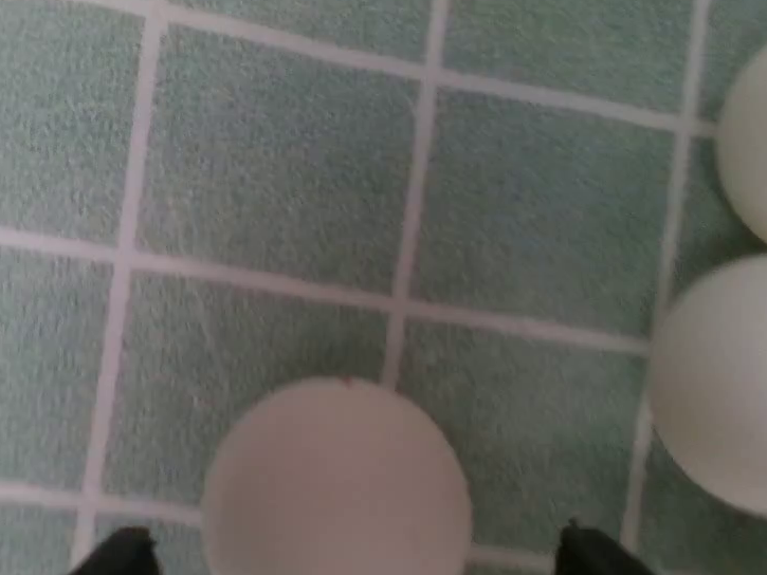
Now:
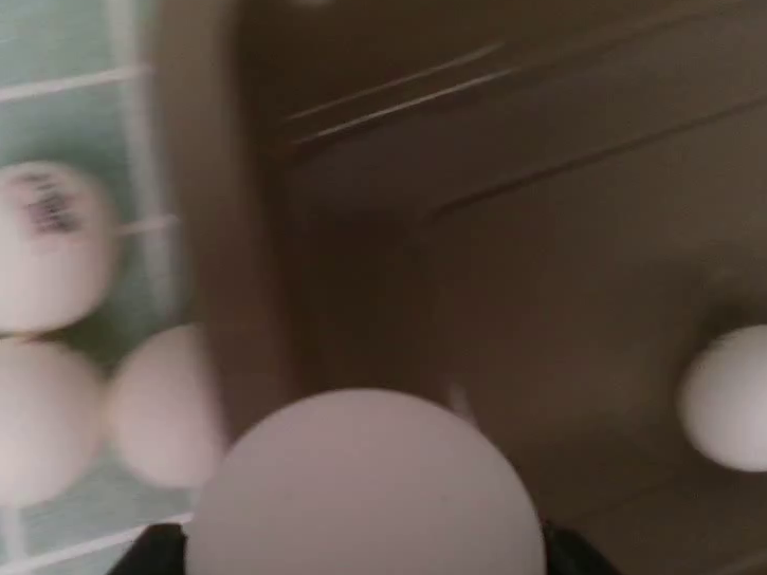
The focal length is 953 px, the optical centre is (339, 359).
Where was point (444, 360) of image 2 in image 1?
out of view
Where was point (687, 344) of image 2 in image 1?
out of view
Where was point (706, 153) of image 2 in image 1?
out of view
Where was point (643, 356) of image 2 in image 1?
out of view
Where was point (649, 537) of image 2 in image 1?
out of view
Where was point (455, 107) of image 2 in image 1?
out of view
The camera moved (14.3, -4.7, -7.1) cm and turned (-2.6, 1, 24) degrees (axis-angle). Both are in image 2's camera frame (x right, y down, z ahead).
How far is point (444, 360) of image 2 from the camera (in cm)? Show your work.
In image 1: out of view, so can't triangulate
Estimated depth ≈ 25.5 cm
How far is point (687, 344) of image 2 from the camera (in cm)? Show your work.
In image 1: out of view, so can't triangulate
Estimated depth ≈ 27.2 cm
